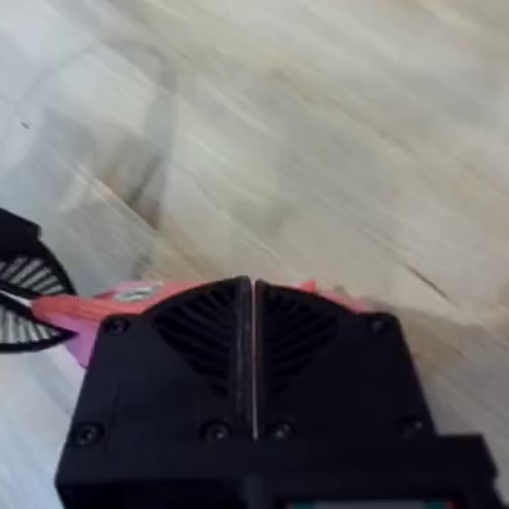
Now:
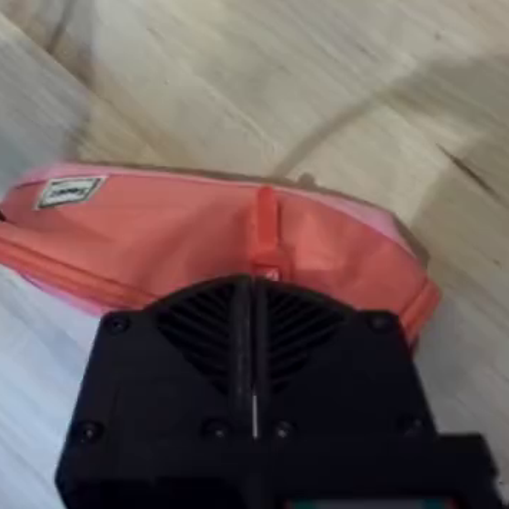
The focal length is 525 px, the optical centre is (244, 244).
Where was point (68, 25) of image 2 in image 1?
[146, 187]
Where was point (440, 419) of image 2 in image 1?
hidden
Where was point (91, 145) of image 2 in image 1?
[151, 270]
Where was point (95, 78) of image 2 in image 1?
[160, 222]
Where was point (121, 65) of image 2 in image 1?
[179, 213]
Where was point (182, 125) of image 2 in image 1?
[220, 254]
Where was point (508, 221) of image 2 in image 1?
[461, 318]
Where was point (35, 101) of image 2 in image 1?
[114, 239]
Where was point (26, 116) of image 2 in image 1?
[105, 250]
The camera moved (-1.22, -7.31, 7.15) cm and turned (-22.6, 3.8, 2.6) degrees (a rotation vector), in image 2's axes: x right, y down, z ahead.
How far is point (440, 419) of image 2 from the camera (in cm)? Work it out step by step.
Match in image 1: hidden, so can't triangulate
Estimated depth ~ 26.2 cm
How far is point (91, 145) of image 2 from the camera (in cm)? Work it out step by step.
Match in image 1: (151, 270)
Lens distortion: small
Without the rotation = (151, 270) rotated by (22.6, -3.8, -2.6) degrees = (104, 60)
Shift in y = 60 - 145 = -85 px
Pixels from centre = 60 - 244 = -184 px
Depth = (focal length * move down - pixels from centre * move ahead) / shift = (525 * (-7.31) - (-184) * 7.15) / (-85) = (-3837.75 - (-1315.6)) / (-85) = -2522.15 / (-85) = 29.7 cm
